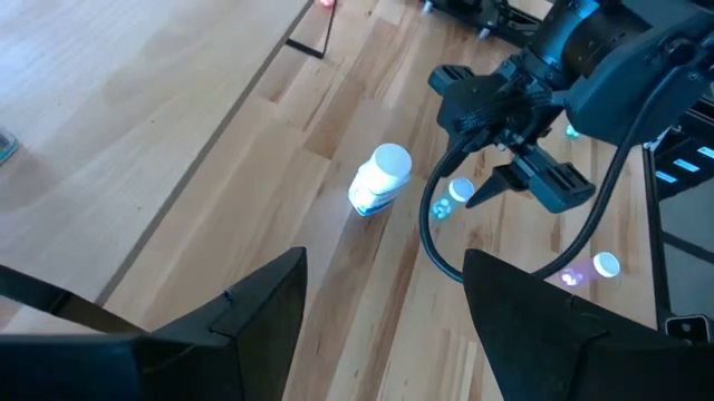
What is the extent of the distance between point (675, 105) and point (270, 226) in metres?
0.34

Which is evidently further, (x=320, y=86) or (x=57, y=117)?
(x=320, y=86)

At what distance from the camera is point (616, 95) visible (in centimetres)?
21.6

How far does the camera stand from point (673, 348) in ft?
0.15

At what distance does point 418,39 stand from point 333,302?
0.43 meters

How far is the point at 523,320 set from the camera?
2.97 inches

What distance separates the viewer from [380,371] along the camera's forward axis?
0.34m

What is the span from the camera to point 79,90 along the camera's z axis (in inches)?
9.14

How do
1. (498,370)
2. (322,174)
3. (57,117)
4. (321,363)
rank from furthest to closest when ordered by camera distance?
(322,174) > (321,363) > (57,117) > (498,370)

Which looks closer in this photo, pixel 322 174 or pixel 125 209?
pixel 125 209

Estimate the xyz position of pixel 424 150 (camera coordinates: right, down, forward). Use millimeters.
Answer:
(84, -69, 469)

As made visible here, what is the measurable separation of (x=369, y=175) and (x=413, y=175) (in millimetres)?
110

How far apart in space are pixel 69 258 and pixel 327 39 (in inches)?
17.00

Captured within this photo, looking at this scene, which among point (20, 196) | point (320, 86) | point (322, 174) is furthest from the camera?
point (320, 86)

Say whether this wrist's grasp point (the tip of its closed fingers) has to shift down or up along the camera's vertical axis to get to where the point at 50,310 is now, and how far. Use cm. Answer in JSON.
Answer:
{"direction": "down", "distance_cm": 2.7}

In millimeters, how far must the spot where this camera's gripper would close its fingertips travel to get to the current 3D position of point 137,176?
184

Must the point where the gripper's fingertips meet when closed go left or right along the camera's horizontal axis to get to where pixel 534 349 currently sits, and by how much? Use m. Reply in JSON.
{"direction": "right", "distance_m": 0.025}

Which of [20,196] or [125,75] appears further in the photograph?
[125,75]

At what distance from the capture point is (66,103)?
0.23 meters

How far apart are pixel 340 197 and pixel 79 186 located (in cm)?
24.8

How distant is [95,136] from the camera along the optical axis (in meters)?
0.22

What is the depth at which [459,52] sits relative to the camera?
0.57 metres

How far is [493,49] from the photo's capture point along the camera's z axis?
1.969 feet

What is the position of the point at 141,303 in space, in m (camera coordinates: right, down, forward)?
(-0.194, 0.089, 0.319)

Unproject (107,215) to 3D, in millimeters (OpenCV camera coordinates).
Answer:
(-143, 7, 203)

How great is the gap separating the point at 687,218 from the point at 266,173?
2.15 metres

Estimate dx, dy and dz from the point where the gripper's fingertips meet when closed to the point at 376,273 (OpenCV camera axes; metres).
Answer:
(0.008, 0.055, 0.273)
